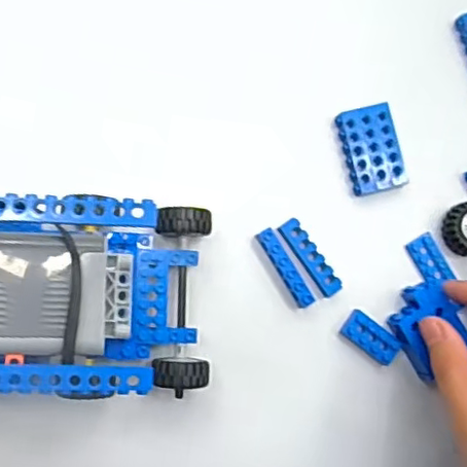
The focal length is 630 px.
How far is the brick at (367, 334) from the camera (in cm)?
35.0
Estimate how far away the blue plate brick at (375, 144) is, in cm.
35.9
